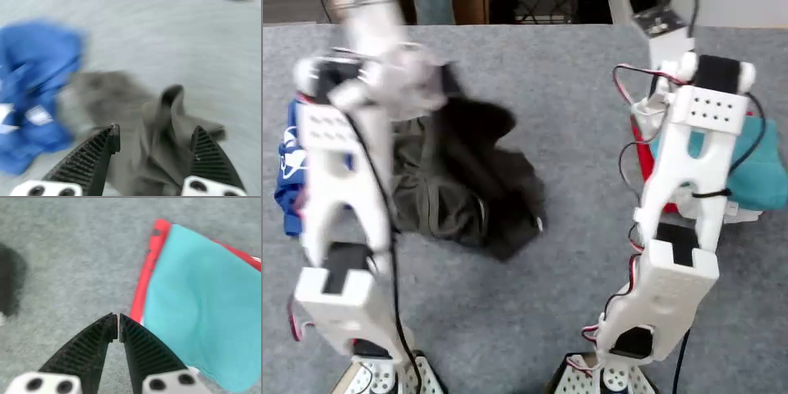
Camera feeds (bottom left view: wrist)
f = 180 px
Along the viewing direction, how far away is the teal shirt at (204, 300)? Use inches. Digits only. 8
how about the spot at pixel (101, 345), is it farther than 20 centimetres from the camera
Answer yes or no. no
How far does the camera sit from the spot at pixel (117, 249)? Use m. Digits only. 0.23
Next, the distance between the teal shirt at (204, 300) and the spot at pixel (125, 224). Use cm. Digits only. 13
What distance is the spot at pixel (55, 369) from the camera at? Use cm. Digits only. 8
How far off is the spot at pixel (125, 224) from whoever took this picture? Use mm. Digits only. 228
